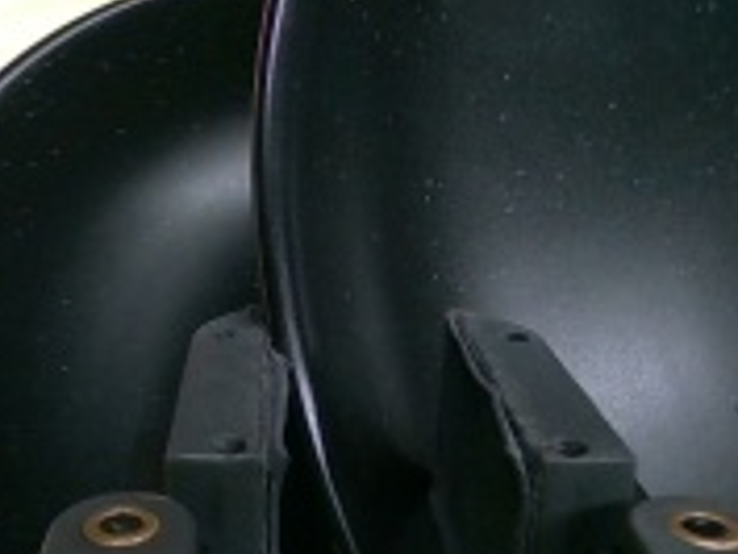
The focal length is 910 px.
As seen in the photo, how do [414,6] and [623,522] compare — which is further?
[414,6]

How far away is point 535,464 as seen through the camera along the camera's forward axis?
76mm

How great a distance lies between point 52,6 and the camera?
0.211 m

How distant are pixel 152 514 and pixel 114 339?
85mm

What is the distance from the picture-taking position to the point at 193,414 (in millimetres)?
82

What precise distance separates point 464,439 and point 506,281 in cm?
4.9

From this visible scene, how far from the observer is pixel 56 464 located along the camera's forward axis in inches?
5.30

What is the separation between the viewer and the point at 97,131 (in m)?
0.156

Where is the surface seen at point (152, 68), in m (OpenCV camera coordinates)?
(-0.040, -0.038, 0.165)

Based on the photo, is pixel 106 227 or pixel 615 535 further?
pixel 106 227

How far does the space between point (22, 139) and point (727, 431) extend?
123 millimetres

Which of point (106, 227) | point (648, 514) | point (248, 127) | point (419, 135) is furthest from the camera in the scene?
point (248, 127)

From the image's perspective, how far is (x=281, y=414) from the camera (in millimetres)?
87

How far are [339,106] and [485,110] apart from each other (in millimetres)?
32

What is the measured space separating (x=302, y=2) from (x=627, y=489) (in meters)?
0.069

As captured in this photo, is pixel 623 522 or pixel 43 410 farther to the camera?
pixel 43 410

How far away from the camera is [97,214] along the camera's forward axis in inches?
6.07

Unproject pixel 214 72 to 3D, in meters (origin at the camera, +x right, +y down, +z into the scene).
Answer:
(-0.030, -0.039, 0.174)

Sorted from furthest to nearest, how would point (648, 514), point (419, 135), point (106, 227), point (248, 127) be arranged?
point (248, 127), point (106, 227), point (419, 135), point (648, 514)

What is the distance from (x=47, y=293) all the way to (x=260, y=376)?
0.218 ft

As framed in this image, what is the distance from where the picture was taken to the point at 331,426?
9.7 cm

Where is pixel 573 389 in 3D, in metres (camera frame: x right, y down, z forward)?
(0.019, 0.011, 0.089)

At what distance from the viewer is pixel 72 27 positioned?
0.154 metres
